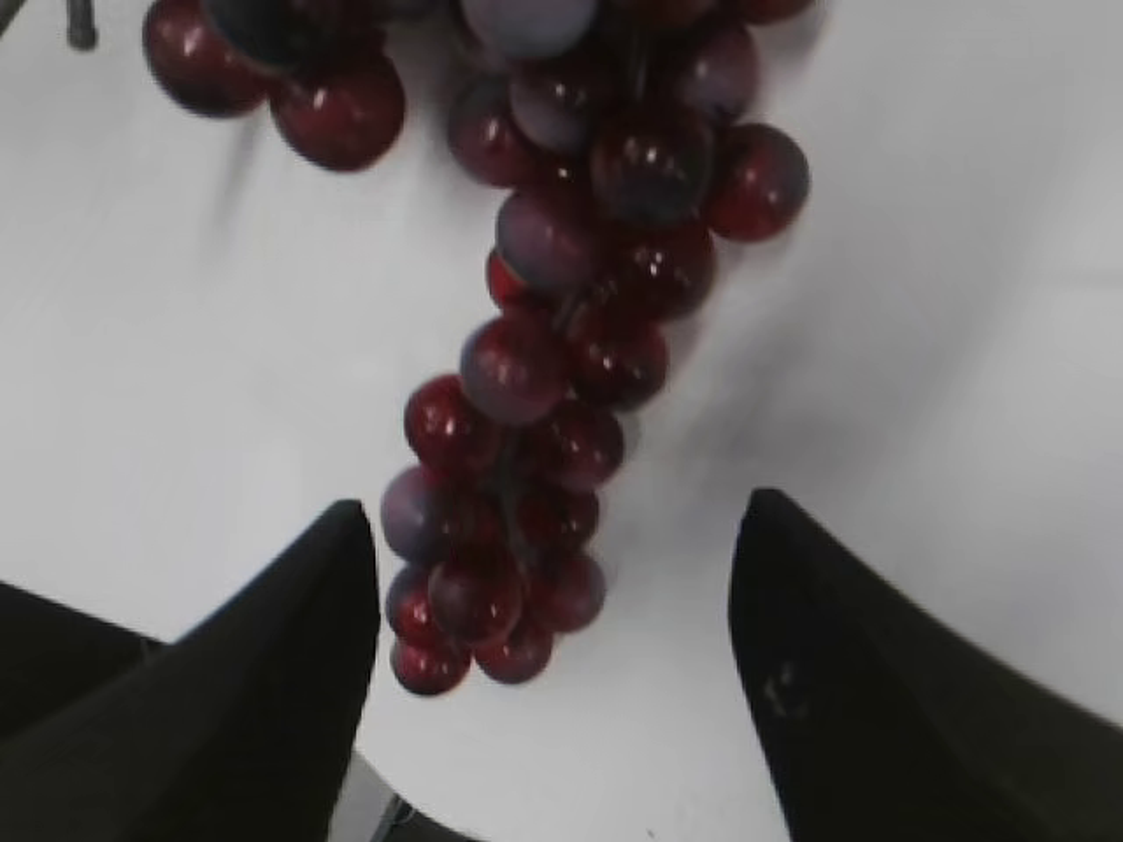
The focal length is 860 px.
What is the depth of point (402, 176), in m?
0.165
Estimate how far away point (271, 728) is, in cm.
8.0
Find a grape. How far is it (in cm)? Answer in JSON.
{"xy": [762, 183], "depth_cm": 12.9}
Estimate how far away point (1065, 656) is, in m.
0.188
